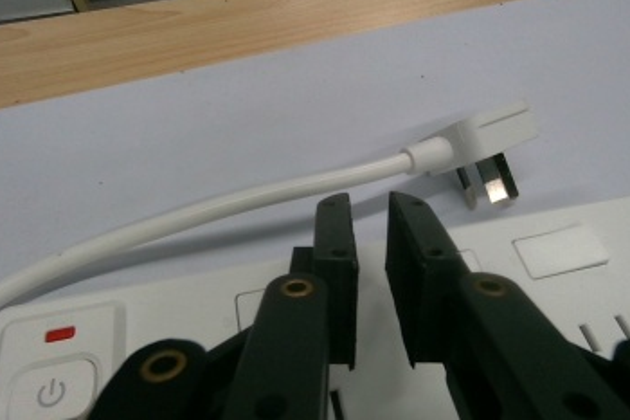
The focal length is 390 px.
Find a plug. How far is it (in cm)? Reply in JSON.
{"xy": [479, 136], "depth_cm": 13.8}
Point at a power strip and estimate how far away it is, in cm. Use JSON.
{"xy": [598, 258], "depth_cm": 12.5}
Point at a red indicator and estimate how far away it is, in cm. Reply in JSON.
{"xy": [63, 334], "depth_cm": 9.8}
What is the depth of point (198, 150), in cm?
16.7
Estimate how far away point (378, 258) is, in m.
0.103
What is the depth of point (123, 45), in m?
0.228
